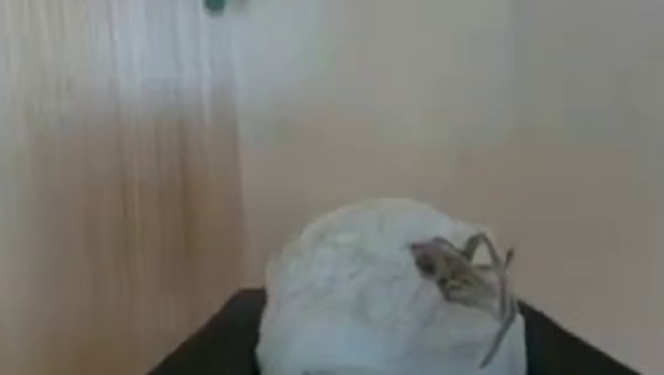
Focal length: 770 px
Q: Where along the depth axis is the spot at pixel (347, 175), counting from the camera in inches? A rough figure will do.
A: 5 inches or so.
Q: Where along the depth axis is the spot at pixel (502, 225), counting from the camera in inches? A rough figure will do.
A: 5 inches or so.
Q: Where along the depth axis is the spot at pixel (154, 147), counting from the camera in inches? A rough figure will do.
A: 5 inches or so.
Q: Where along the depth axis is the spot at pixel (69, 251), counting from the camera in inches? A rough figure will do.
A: 5 inches or so.
